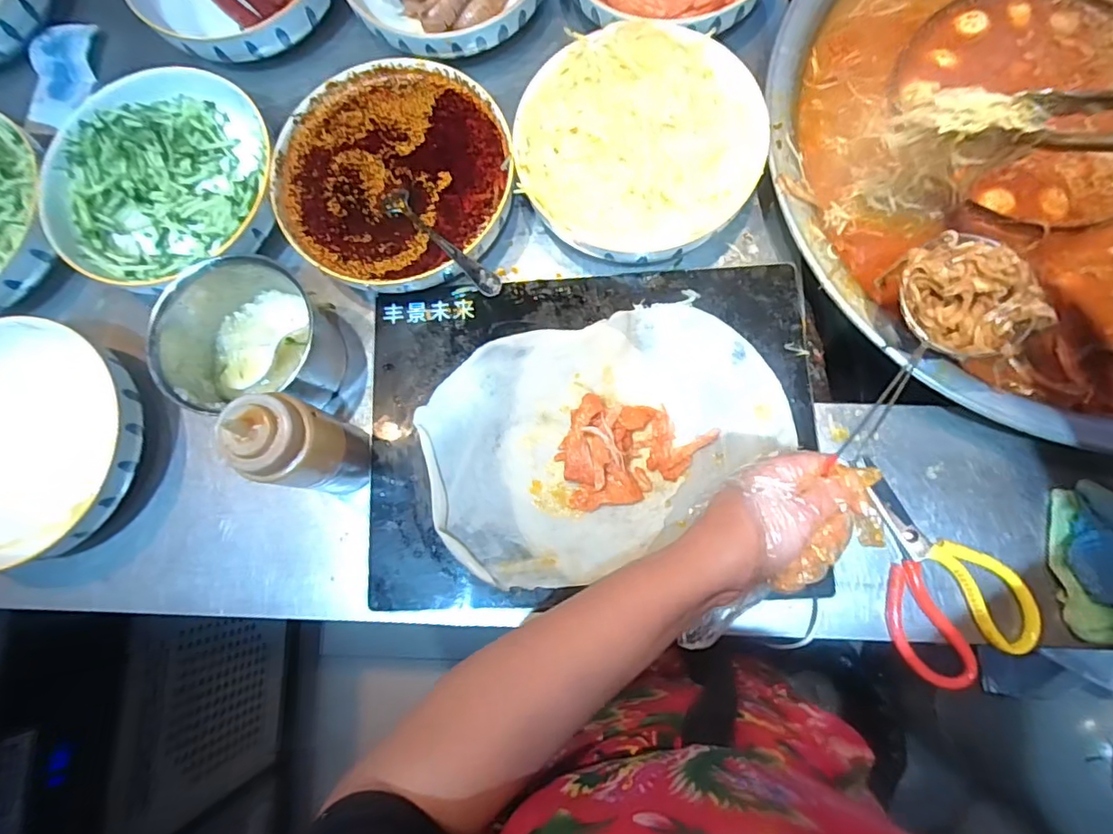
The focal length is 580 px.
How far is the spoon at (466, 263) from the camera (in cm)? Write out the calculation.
Opposite edges: (388, 194), (498, 295)
Real span across the view ≈ 13.5 cm
Apparent span = √((498 − 388)² + (295 − 194)²) = 149 px
Depth = focal length × real span / apparent span = 580 × 13.5 / 149 = 52.6 cm
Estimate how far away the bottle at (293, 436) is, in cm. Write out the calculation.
Opposite edges: (215, 431), (370, 451)
Real span across the view ≈ 12.3 cm
Apparent span = √((370 − 215)² + (451 − 431)²) = 156 px
Depth = focal length × real span / apparent span = 580 × 12.3 / 156 = 45.7 cm
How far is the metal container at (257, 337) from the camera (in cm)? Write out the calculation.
Opposite edges: (146, 347), (363, 347)
Real span across the view ≈ 19.7 cm
Apparent span = 363 − 146 = 217 px
Depth = focal length × real span / apparent span = 580 × 19.7 / 217 = 52.7 cm
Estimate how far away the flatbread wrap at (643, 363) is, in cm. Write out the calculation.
Opposite edges: (434, 525), (759, 352)
Real span across the view ≈ 32.5 cm
Apparent span = √((759 − 434)² + (525 − 352)²) = 368 px
Depth = focal length × real span / apparent span = 580 × 32.5 / 368 = 51.2 cm
